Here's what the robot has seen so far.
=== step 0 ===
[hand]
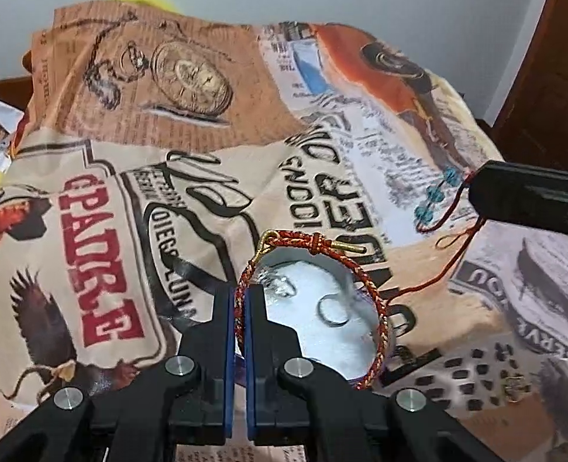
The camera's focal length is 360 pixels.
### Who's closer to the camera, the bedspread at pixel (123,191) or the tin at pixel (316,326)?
That would be the tin.

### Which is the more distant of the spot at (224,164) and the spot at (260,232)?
the spot at (224,164)

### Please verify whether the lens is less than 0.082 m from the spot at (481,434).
No.

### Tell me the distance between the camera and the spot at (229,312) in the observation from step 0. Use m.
0.104 m or so.

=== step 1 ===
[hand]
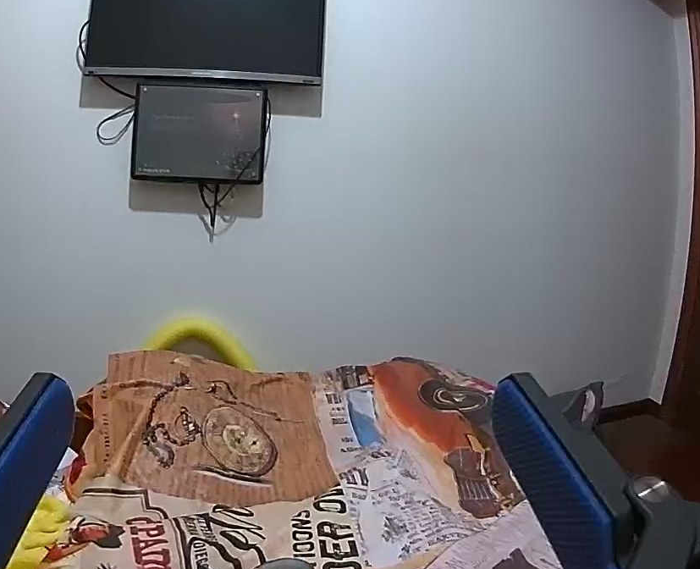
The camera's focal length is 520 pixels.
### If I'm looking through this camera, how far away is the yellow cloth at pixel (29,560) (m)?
I'd estimate 0.433 m.

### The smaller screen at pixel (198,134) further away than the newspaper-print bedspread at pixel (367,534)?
Yes.

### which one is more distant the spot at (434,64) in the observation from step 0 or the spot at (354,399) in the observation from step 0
Looks like the spot at (434,64) in the observation from step 0.

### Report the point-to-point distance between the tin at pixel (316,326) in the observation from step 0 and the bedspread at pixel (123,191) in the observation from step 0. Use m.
About 0.165 m apart.

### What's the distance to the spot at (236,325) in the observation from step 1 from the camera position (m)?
It's 1.651 m away.

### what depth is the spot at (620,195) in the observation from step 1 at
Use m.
I'd estimate 1.959 m.

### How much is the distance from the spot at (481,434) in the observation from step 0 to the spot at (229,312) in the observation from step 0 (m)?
Approximately 0.163 m.

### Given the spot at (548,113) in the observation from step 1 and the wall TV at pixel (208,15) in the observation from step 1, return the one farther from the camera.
The spot at (548,113) in the observation from step 1, I'd say.

